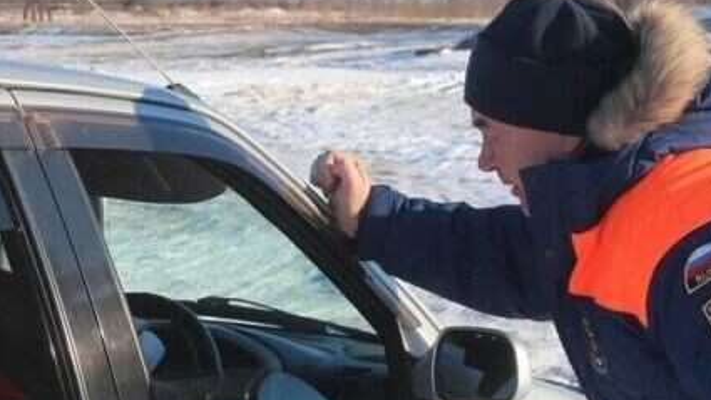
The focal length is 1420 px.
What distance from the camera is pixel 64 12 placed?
187 ft

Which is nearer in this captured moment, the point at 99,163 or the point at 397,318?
the point at 99,163

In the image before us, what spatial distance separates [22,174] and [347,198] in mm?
849

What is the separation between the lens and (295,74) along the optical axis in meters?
22.6

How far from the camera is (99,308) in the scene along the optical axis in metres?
2.10

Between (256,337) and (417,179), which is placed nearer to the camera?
(256,337)

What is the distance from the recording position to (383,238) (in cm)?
277

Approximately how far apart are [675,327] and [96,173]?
96cm

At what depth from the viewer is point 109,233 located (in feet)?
8.43

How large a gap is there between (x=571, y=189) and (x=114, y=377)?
29.2 inches

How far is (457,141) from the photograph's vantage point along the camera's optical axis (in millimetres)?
14798

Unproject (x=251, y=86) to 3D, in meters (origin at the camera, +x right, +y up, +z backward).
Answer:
(-1.46, 1.60, -20.07)

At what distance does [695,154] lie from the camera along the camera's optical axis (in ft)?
6.87

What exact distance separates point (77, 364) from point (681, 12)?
1127 mm

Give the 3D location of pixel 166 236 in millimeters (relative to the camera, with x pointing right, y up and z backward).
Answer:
(-408, -79, -3064)

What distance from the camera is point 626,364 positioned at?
84.4 inches

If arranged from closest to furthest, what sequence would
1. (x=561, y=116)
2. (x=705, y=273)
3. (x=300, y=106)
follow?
(x=705, y=273) < (x=561, y=116) < (x=300, y=106)

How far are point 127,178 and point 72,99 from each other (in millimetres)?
272

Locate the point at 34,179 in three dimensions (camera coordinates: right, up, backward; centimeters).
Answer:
(-47, 3, -209)

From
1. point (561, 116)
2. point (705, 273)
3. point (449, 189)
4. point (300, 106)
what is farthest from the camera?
point (300, 106)

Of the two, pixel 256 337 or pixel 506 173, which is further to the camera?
pixel 256 337

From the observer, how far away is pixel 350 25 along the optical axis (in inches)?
1832

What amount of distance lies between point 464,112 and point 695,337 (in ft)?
50.6
